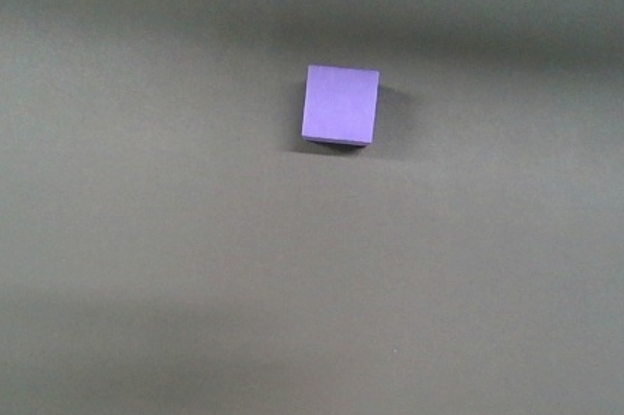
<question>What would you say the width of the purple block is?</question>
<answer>0.059 m</answer>
